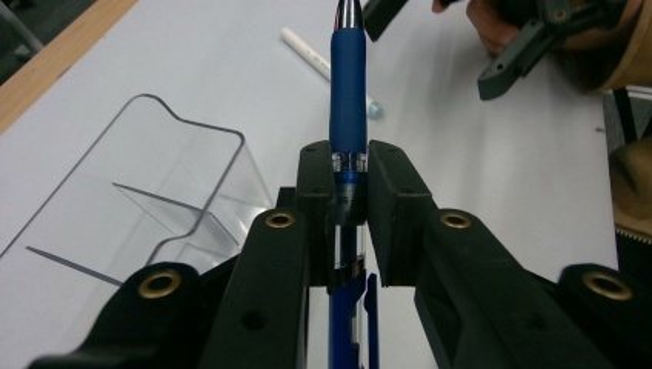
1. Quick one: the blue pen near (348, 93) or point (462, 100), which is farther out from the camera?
Point (462, 100)
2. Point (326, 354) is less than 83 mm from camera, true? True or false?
False
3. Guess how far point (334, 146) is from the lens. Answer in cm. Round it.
Approximately 10 cm
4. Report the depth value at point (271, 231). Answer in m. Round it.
Approximately 0.07 m
